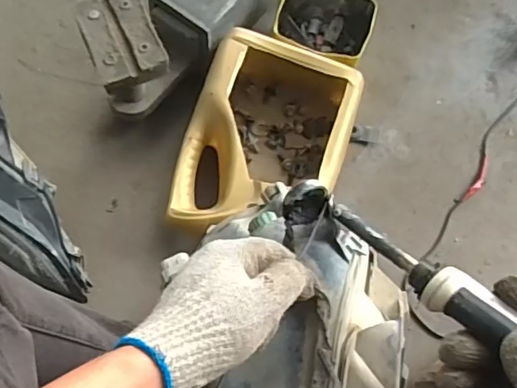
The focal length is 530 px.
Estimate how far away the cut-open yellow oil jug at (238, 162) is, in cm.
73.9
